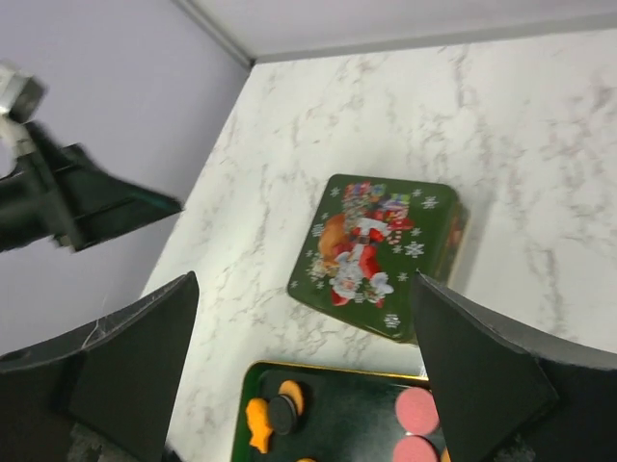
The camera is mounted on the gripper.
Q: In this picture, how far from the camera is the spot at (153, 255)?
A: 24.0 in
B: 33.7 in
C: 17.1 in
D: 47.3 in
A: B
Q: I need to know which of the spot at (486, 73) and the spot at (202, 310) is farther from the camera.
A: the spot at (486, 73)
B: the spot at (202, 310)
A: B
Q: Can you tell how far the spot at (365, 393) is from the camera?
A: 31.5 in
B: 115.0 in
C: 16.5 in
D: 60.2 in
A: C
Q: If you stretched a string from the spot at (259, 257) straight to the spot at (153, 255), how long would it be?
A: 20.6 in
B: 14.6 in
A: B
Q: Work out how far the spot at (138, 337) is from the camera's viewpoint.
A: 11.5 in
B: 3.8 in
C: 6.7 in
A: B
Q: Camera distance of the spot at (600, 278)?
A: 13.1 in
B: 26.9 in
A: A
